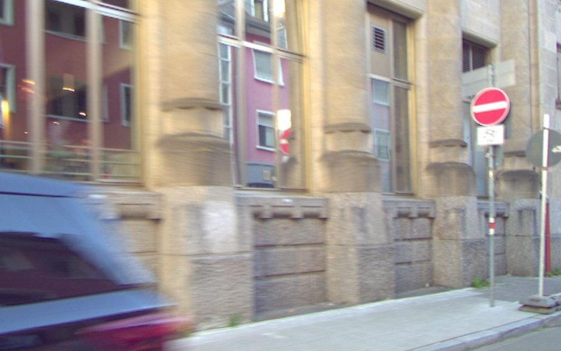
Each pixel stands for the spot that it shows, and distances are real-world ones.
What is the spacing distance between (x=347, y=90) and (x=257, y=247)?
3100mm

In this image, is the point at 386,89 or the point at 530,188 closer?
the point at 386,89

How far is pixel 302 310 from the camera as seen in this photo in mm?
8730

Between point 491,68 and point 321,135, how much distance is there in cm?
710

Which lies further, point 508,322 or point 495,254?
point 495,254

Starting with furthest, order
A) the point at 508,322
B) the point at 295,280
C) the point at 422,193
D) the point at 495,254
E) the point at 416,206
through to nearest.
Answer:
1. the point at 495,254
2. the point at 422,193
3. the point at 416,206
4. the point at 295,280
5. the point at 508,322

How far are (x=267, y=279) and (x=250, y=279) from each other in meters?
1.07

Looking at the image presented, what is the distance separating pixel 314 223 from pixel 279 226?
2.71 ft

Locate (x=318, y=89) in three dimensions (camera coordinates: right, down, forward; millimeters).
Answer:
(615, -1392, 10274)

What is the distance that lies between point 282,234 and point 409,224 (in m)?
3.49

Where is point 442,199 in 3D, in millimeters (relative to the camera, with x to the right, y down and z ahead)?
(3203, 484, 12401)

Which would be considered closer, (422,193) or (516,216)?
(422,193)

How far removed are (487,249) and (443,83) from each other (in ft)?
11.2

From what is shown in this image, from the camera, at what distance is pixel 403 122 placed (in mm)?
12865

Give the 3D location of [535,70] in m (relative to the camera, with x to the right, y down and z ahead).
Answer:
(6.06, -2.40, 15.47)

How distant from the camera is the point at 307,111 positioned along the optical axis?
1040 cm

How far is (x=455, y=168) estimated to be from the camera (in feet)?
40.7

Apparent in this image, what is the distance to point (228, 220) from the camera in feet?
25.1

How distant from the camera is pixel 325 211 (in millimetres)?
9860

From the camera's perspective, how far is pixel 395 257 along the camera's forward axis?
1029cm

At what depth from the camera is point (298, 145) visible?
10525 millimetres

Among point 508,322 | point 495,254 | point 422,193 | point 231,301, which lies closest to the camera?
point 231,301

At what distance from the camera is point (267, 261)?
29.2 ft
